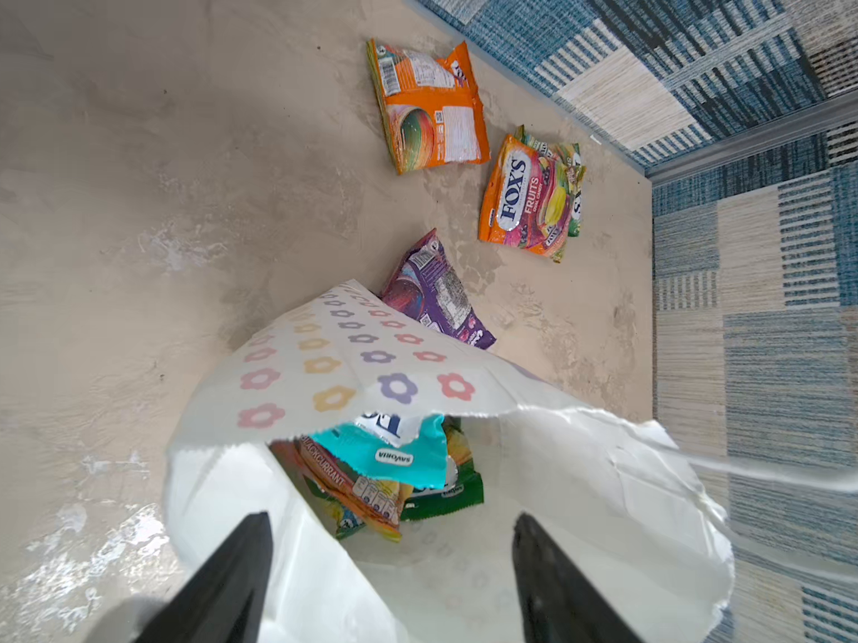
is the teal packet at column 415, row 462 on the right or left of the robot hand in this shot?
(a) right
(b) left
a

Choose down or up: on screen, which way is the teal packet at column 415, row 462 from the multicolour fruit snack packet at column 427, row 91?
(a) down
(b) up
a

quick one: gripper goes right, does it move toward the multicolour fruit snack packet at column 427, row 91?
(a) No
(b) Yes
b

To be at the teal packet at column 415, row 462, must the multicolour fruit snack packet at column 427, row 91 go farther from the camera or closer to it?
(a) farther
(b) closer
b

